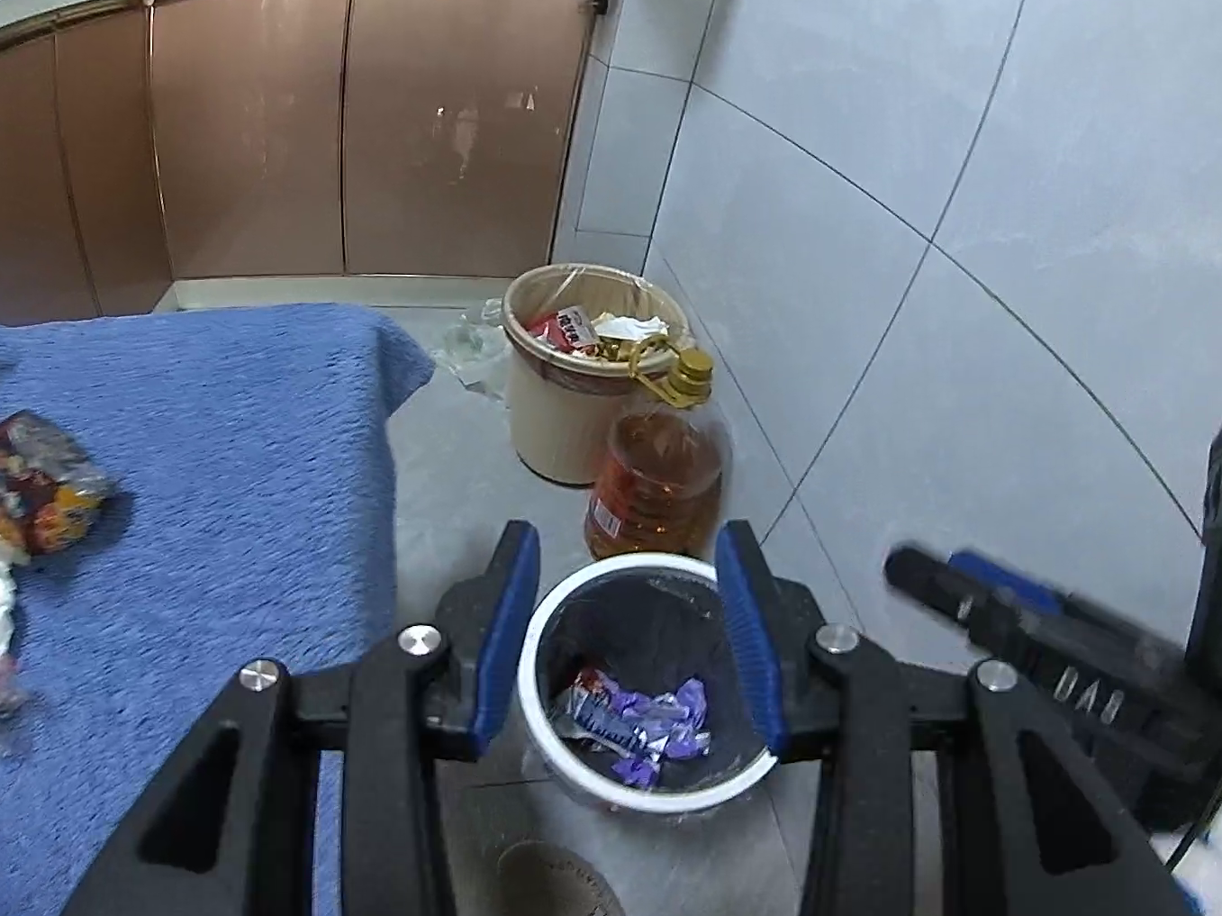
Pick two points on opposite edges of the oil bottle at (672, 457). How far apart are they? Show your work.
True size: about 15.8 cm
Edges: (608, 446), (725, 466)
Size in pixels = sqrt((725 - 608)^2 + (466 - 446)^2) = 119 px
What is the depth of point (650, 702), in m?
0.56
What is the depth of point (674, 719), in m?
0.53
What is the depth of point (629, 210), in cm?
96.3
